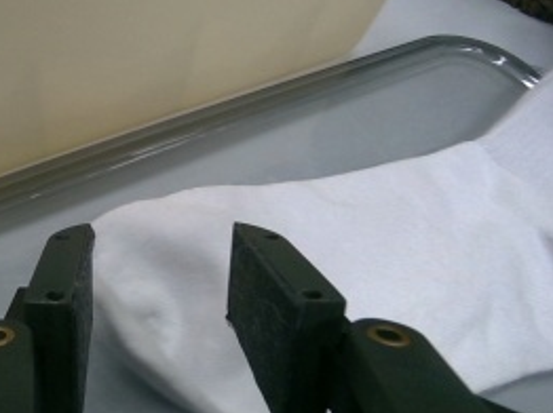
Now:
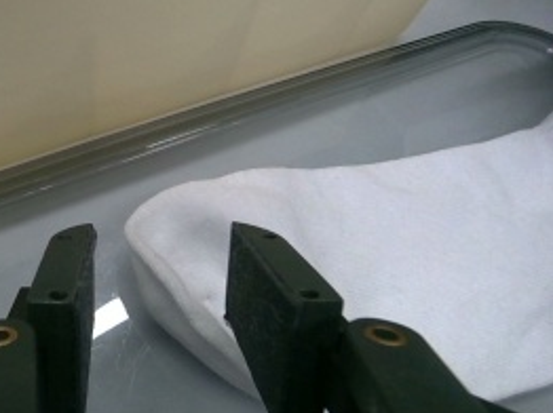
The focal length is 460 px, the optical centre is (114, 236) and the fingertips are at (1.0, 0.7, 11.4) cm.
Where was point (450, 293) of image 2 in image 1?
[388, 306]
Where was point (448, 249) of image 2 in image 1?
[388, 262]
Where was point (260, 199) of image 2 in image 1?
[204, 217]
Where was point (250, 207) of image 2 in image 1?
[193, 225]
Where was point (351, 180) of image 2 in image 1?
[296, 195]
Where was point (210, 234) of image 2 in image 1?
[154, 253]
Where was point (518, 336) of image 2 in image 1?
[450, 345]
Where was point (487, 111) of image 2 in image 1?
[434, 123]
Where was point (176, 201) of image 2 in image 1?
[121, 221]
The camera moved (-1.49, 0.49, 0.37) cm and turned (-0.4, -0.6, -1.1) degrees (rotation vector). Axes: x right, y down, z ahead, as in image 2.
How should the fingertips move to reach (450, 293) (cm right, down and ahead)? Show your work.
Match in image 1: (388, 306)
Lens distortion: small
Without the rotation = (388, 306) rotated by (0.4, 0.6, 1.1) degrees = (393, 308)
Shift in x = 393 - 450 = -57 px
Pixels from centre = 393 - 114 = 279 px
Depth = (focal length · move right - pixels from centre · move ahead) / shift = (460 · (-1.49) - 279 · 0.37) / (-57) = (-685.4 - 103.23) / (-57) = -788.63 / (-57) = 13.8 cm
Right of the camera = (x - centre x) · depth / focal length = (450 - 114) · 13.8 / 460 = 10.1 cm
Down from the camera = (y - centre y) · depth / focal length = (293 - 236) · 13.8 / 460 = 1.7 cm
From the fingertips = (right, down, depth) - fingertips = (10.1, 1.7, 13.8) - (1.0, 0.7, 11.4) = (9.1, 1.0, 2.4) cm
Is that point where the fingertips would close? no
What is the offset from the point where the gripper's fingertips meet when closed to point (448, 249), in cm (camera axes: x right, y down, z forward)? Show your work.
Match in image 1: (388, 262)
Lens distortion: small
Without the rotation = (388, 262) rotated by (0.4, 0.6, 1.1) degrees = (394, 264)
Shift in x = 394 - 448 = -54 px
Pixels from centre = 394 - 114 = 280 px
Depth = (focal length · move right - pixels from centre · move ahead) / shift = (460 · (-1.49) - 280 · 0.37) / (-54) = (-685.4 - 103.6) / (-54) = -789 / (-54) = 14.6 cm
Right of the camera = (x - centre x) · depth / focal length = (448 - 114) · 14.6 / 460 = 10.6 cm
Down from the camera = (y - centre y) · depth / focal length = (249 - 236) · 14.6 / 460 = 0.4 cm
From the fingertips = (right, down, depth) - fingertips = (10.6, 0.4, 14.6) - (1.0, 0.7, 11.4) = (9.6, -0.3, 3.2) cm
Is that point where the fingertips would close? no
